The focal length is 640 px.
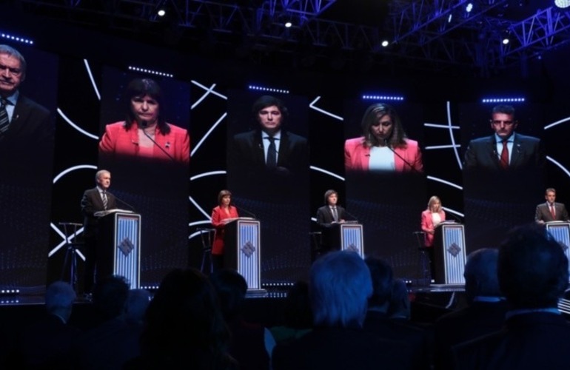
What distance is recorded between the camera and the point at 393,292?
2650mm

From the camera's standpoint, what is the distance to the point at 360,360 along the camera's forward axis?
150 cm

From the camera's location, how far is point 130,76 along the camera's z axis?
10008 millimetres

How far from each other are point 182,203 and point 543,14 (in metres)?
7.67

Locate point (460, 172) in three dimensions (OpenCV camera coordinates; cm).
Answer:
(338, -25, 1246)

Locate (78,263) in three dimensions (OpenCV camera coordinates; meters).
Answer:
(-3.02, 1.14, 9.41)

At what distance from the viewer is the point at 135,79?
10062 mm

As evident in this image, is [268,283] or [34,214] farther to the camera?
[268,283]

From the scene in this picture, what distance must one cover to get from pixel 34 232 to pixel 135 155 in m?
2.00

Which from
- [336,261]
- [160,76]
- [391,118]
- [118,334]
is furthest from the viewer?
[391,118]

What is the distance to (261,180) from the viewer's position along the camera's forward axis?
11055mm

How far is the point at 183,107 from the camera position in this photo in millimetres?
10500

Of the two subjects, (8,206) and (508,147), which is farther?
(508,147)

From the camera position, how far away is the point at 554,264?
4.21 ft

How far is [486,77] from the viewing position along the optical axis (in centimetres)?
1348

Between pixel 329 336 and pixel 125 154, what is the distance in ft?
28.5

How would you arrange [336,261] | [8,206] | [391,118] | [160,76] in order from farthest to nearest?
[391,118] > [160,76] > [8,206] > [336,261]

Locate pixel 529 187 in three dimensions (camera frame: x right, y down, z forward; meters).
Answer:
(4.59, 0.05, 12.09)

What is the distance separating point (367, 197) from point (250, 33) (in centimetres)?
361

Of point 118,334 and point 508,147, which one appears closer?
point 118,334

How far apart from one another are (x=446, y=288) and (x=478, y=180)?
4.39m

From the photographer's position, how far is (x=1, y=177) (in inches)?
327

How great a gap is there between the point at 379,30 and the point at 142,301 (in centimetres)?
1037
